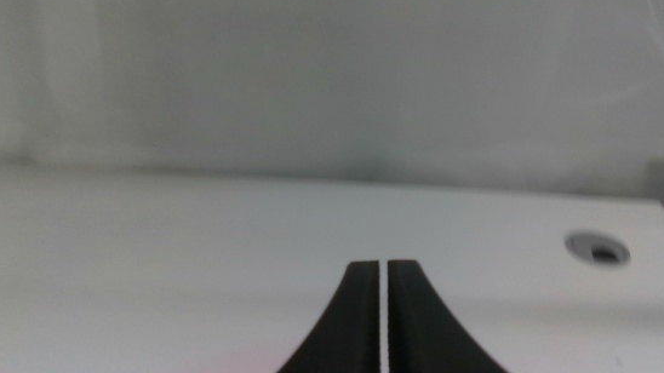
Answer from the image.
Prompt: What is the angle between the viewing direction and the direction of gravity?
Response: About 62 degrees.

